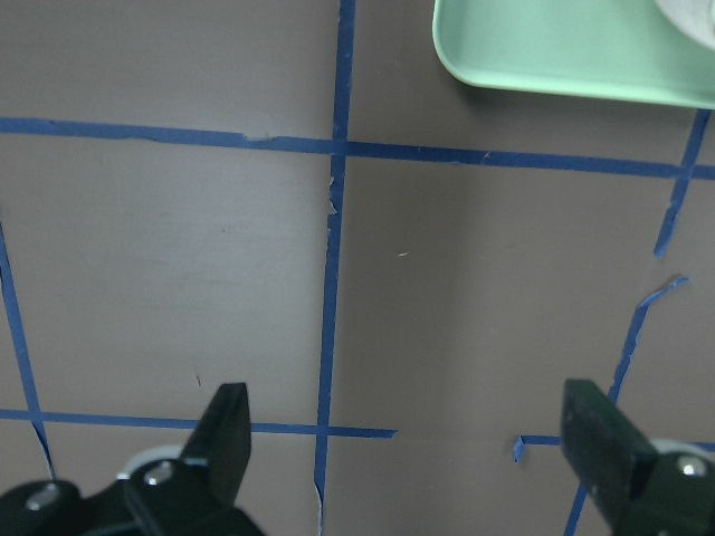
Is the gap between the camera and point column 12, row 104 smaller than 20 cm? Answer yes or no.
No
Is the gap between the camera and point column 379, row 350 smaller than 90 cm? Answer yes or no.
Yes
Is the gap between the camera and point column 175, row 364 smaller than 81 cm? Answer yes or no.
Yes
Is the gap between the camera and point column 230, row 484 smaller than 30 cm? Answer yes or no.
Yes
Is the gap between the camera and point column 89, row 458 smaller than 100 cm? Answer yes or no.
Yes
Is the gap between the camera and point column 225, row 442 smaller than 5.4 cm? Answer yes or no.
No
